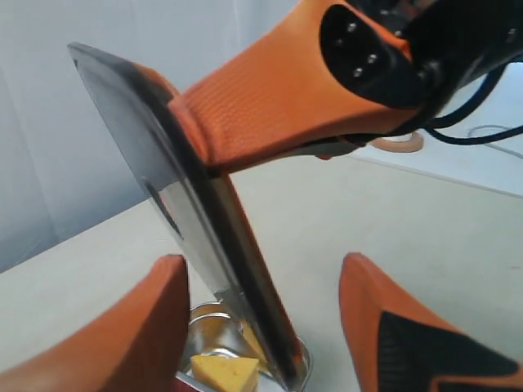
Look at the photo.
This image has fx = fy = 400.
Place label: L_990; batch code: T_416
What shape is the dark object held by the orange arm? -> Flat and long, like a panel
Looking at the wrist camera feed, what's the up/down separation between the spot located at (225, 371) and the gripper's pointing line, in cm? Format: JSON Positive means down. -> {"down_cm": 25.6}
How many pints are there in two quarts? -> Four pints
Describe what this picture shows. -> An orange and black robot arm holds a dark, flat object over a shiny metal container with yellow pieces in it, on a pale surface, with two orange gripper fingers in the foreground.
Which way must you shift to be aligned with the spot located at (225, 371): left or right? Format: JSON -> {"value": "left"}
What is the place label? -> L_990
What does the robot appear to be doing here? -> Handling a dark, flat object over a metal container
